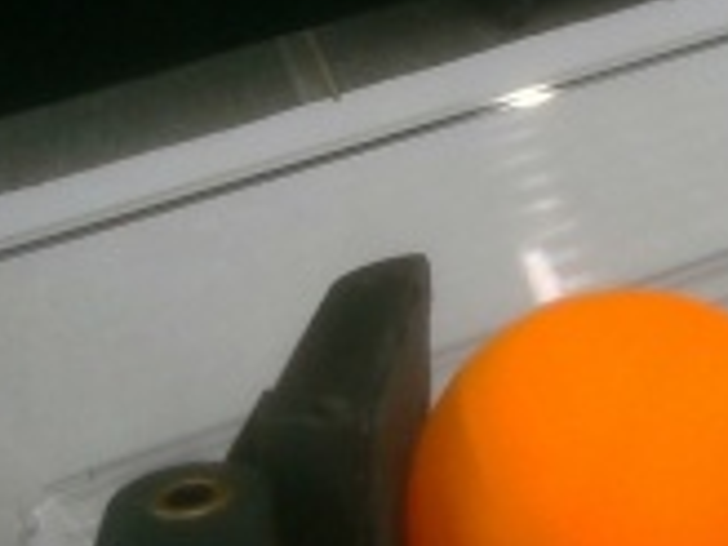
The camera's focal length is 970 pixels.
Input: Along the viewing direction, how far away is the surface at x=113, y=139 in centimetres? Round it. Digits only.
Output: 136
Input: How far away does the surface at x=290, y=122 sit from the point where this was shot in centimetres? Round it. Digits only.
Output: 32
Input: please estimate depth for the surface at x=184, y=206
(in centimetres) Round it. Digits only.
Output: 20
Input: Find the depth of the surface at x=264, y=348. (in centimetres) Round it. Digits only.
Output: 23
